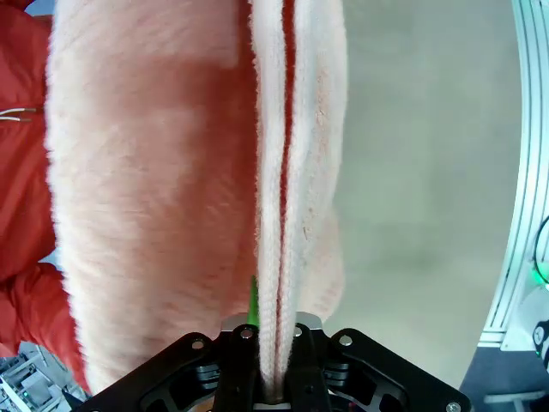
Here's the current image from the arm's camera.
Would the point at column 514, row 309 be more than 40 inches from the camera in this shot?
No.
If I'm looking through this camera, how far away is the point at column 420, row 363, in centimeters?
Roughly 51.8 centimeters from the viewpoint.
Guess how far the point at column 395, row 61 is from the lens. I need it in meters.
0.416 meters from the camera.
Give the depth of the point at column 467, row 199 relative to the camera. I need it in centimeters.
Maybe 42.9 centimeters.
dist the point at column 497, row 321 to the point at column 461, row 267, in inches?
About 11.9 inches apart.
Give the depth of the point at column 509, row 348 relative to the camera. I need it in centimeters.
56.0 centimeters or so.
